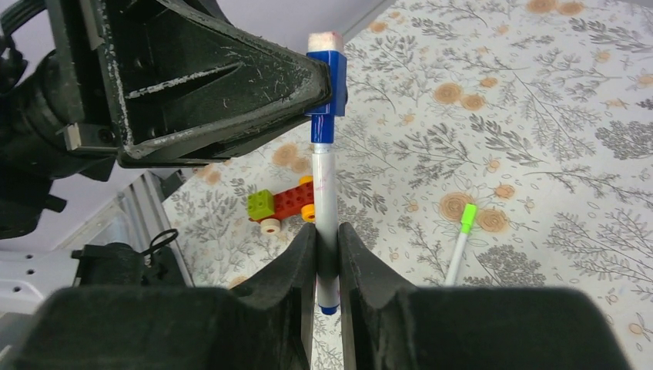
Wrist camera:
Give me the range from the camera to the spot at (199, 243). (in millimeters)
523 millimeters
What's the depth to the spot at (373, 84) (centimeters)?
54.5 centimeters
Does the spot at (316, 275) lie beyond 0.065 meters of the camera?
yes
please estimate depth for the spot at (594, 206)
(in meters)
0.339 meters
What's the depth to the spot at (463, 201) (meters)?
0.394 meters
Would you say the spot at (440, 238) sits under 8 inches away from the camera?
no
